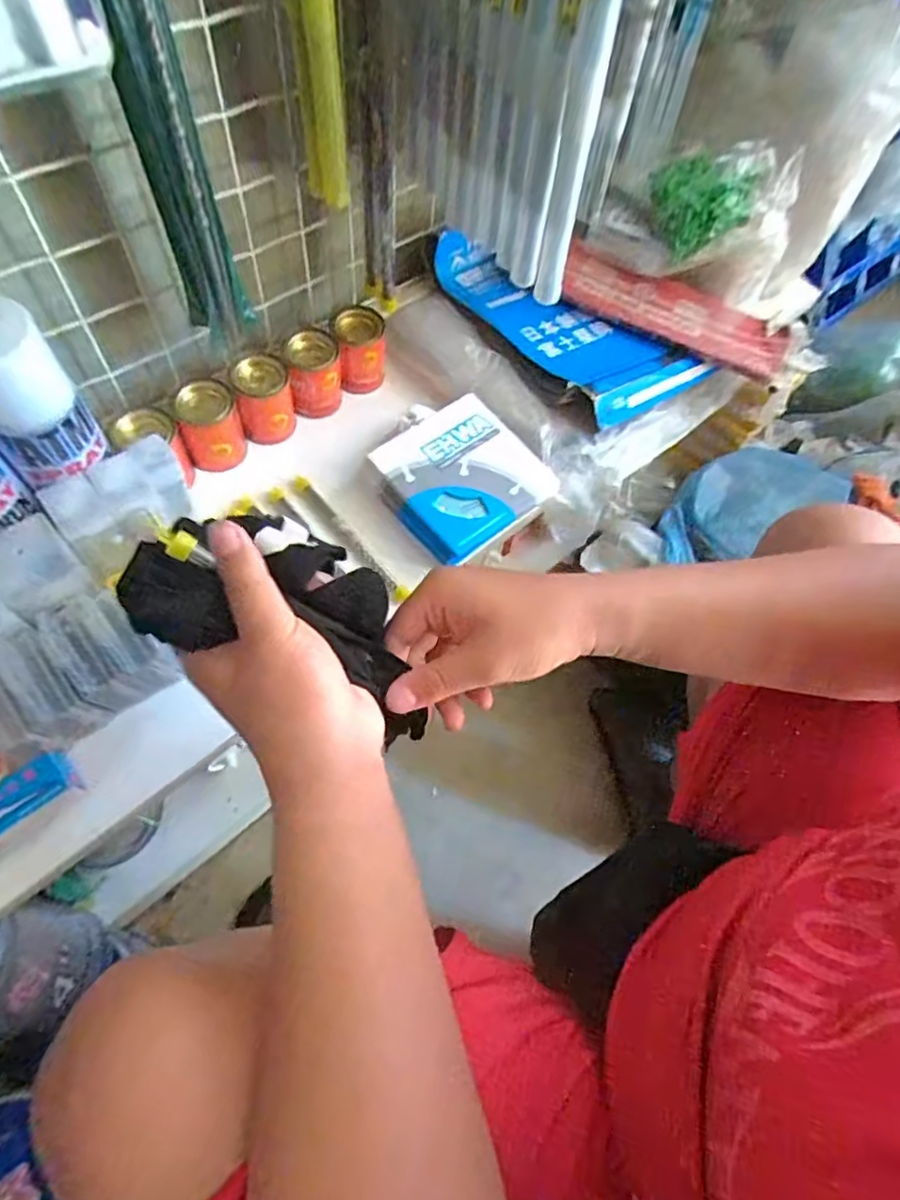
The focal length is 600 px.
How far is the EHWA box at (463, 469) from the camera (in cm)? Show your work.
Endpoints: (400, 521), (521, 441)
True size ≈ 13.9 cm
Size in pixels = √((521 − 400)² + (521 − 441)²) = 145 px
Depth = focal length × true size ÷ size in pixels = 600 × 13.9 ÷ 145 = 57.5 cm
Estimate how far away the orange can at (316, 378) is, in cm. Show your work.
Endpoints: (305, 329), (324, 418)
True size ≈ 9.1 cm
Size in pixels = √((324 − 305)² + (418 − 329)²) = 91 px
Depth = focal length × true size ÷ size in pixels = 600 × 9.1 ÷ 91 = 60.0 cm
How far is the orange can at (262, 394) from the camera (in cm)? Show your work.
Endpoints: (251, 354), (278, 444)
True size ≈ 8.9 cm
Size in pixels = √((278 − 251)² + (444 − 354)²) = 94 px
Depth = focal length × true size ÷ size in pixels = 600 × 8.9 ÷ 94 = 56.8 cm
